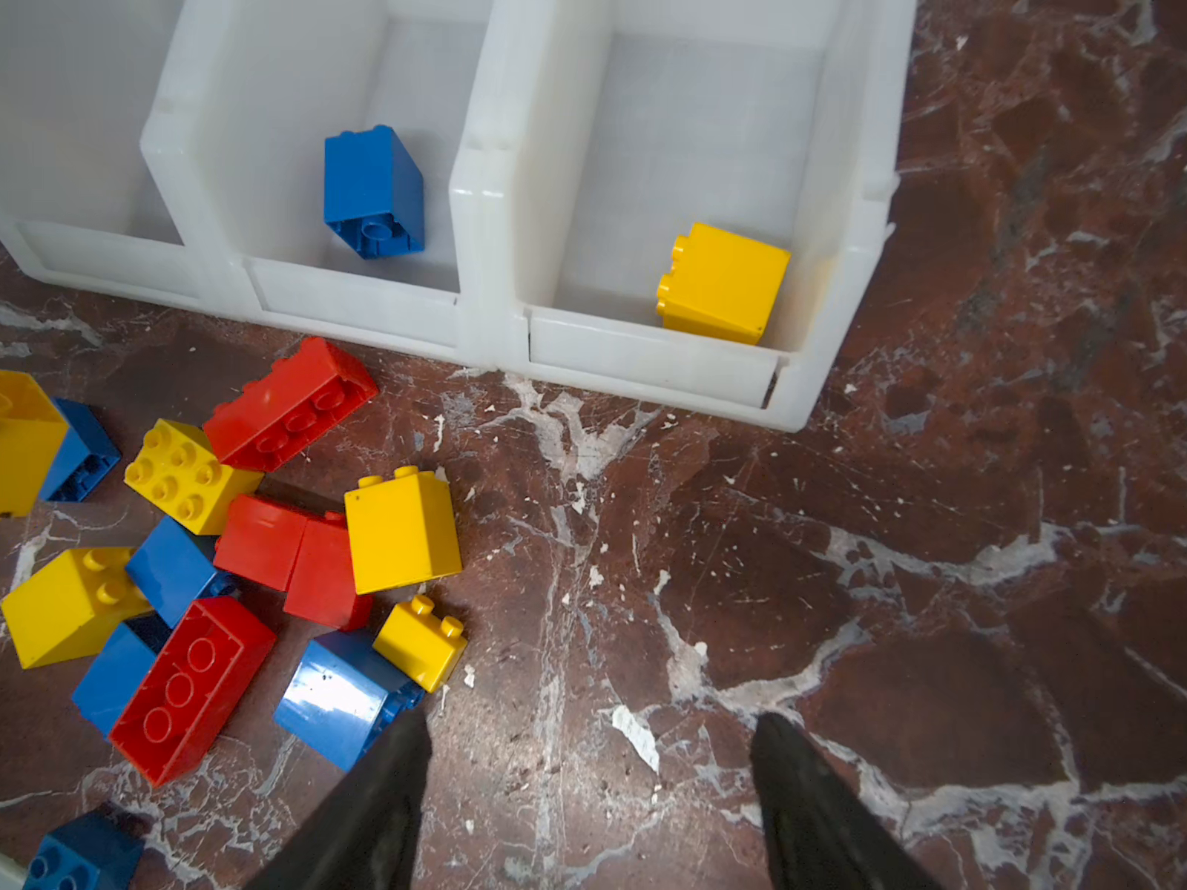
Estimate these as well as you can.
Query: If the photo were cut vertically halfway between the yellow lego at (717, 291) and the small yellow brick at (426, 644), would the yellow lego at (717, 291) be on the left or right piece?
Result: right
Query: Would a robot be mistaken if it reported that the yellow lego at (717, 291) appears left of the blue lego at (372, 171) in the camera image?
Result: yes
